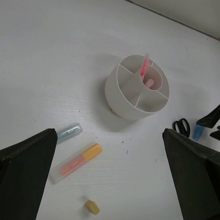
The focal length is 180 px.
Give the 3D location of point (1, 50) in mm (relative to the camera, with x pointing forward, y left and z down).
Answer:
(392, 234, -127)

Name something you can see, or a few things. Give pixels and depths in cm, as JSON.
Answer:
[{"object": "green highlighter", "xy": [67, 132], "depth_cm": 38.8}, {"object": "orange highlighter", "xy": [76, 160], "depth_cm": 37.7}, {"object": "white organizer", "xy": [138, 87], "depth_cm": 39.1}, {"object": "pink pen", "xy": [144, 66], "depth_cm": 36.5}]

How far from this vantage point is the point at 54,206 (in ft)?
1.137

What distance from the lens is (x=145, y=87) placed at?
380 mm

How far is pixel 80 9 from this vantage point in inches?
20.47

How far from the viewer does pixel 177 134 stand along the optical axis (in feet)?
0.402

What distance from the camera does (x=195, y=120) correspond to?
1.918ft

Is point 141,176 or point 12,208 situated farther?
point 141,176

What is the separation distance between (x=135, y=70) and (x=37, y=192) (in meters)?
0.388

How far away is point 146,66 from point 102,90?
0.146 meters

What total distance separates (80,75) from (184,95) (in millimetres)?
358

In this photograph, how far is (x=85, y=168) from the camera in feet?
1.284

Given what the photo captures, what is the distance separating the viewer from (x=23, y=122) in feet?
1.209

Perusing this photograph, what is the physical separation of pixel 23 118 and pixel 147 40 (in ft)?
1.509

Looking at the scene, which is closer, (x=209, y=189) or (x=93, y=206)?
(x=209, y=189)

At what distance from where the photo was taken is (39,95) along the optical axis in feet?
1.307

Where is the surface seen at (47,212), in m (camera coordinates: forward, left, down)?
(0.339, 0.118, 0.195)

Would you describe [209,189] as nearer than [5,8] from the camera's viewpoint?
Yes
